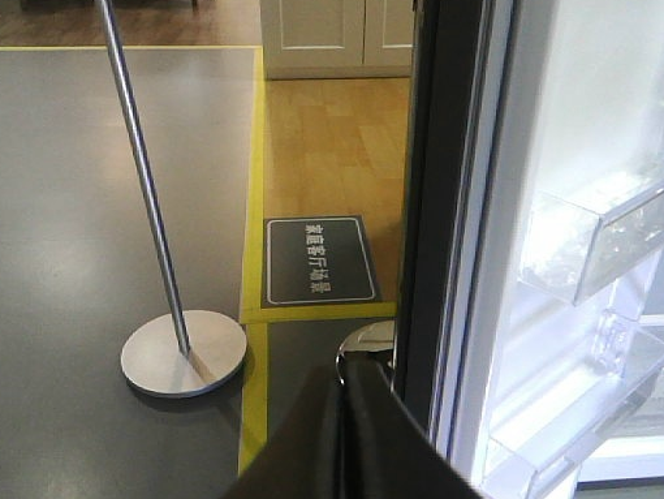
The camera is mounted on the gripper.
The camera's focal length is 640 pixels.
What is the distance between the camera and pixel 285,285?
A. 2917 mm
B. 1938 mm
B. 1938 mm
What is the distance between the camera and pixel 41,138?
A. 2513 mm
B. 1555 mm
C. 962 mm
A. 2513 mm
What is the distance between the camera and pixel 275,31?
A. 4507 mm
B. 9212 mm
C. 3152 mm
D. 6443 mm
C. 3152 mm
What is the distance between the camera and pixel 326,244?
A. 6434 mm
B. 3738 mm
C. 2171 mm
C. 2171 mm
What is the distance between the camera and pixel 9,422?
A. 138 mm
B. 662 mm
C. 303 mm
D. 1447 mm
D. 1447 mm
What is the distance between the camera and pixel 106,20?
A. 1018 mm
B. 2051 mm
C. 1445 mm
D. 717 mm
A. 1018 mm
